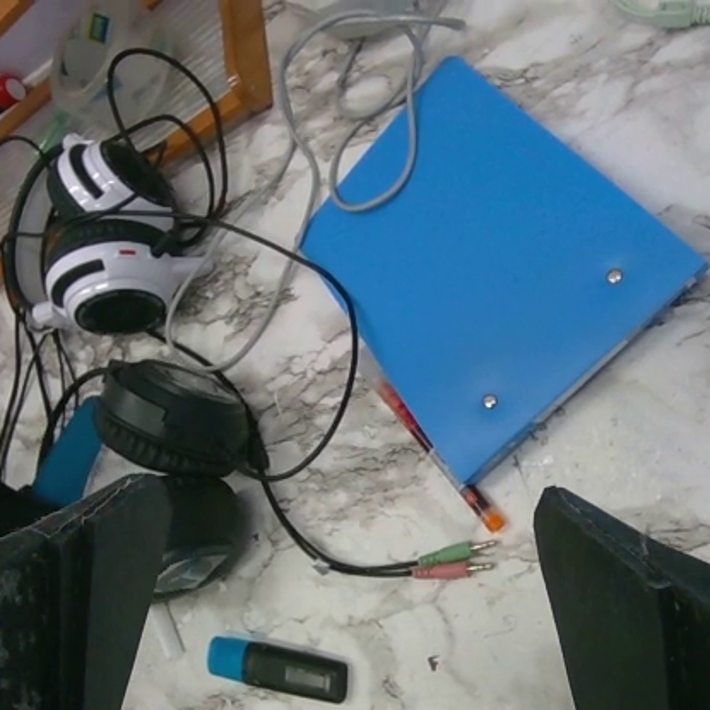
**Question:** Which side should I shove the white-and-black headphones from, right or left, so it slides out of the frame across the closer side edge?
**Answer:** right

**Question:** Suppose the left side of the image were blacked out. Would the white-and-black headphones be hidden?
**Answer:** yes

